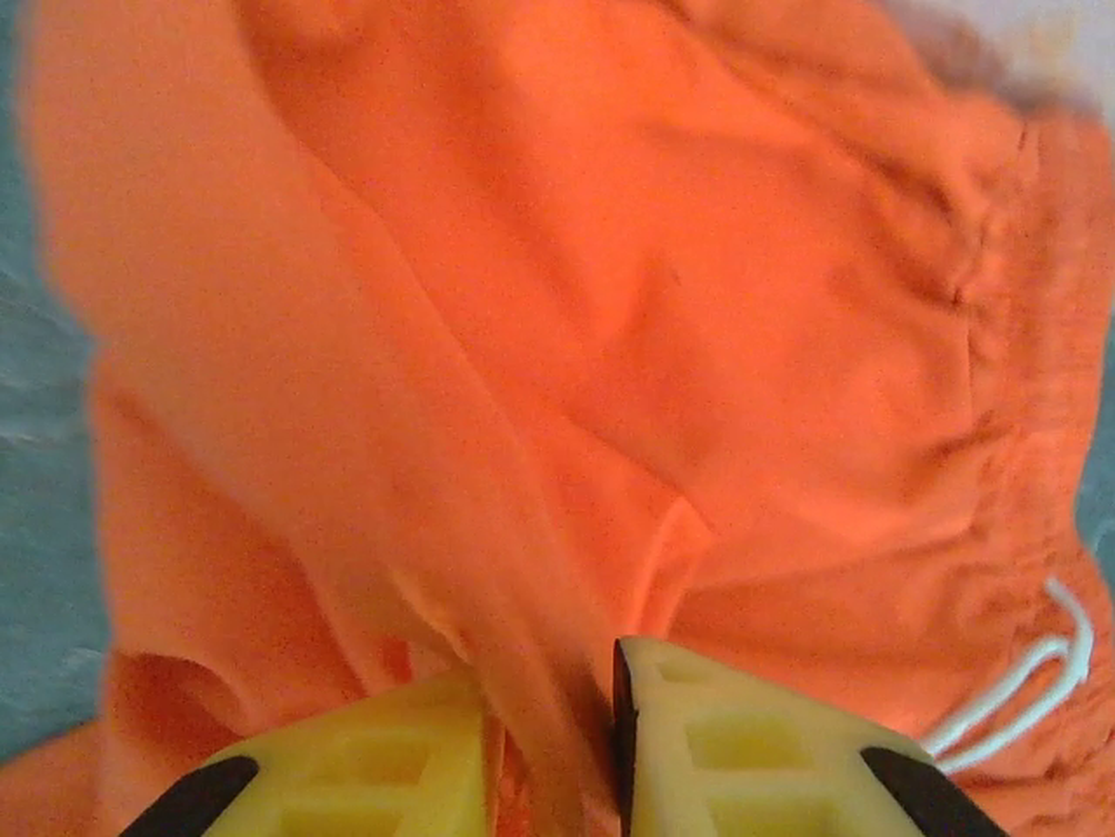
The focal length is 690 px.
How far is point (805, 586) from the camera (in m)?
0.21
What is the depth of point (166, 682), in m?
0.17
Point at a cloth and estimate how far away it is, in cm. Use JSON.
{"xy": [540, 330], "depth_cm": 19.7}
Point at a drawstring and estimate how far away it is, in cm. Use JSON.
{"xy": [1074, 649], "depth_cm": 21.9}
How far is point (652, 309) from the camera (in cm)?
20.5
